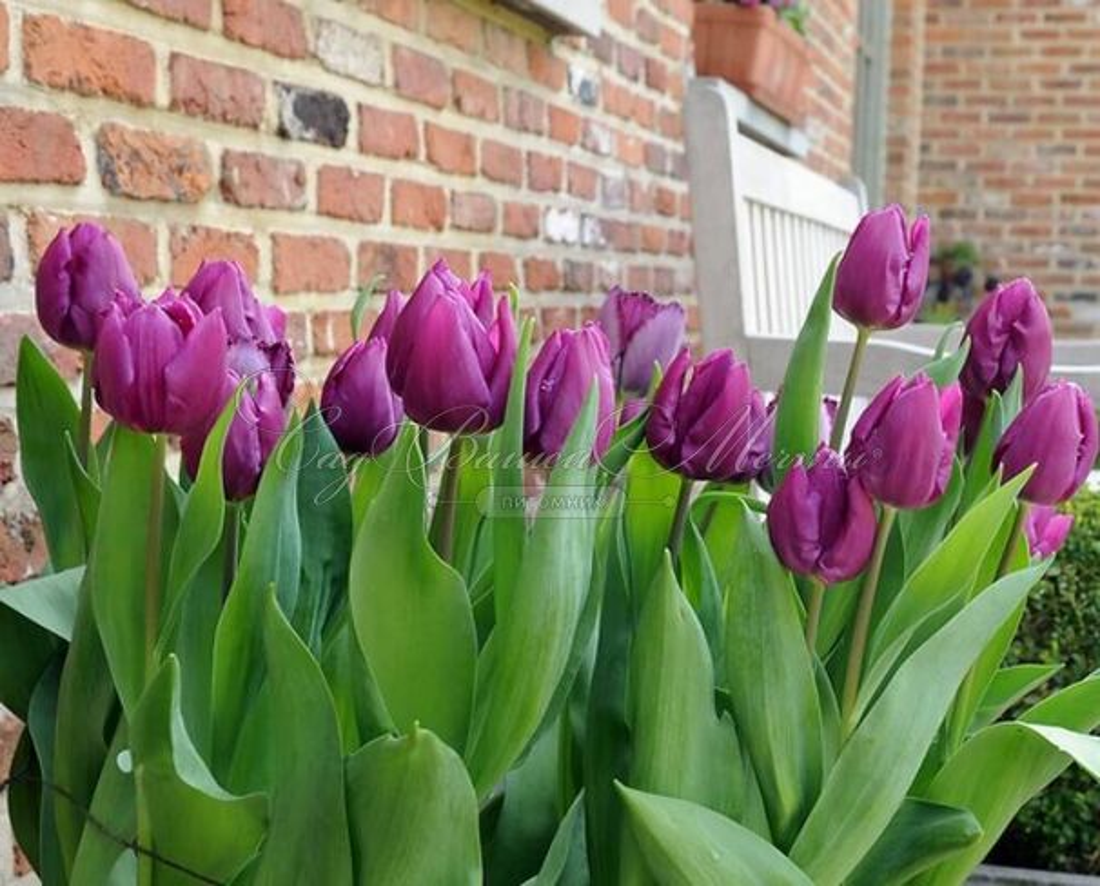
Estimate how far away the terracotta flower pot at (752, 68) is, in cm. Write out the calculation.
Endpoints: (693, 18), (808, 80)
Real span ≈ 28.5 cm
Span in the image = sqrt((808 - 693)^2 + (80 - 18)^2) = 131 px
Focal length ≈ 1590 px
Distance from the camera = focal length * real span / span in the image = 1590 * 28.5 / 131 = 345.9 cm
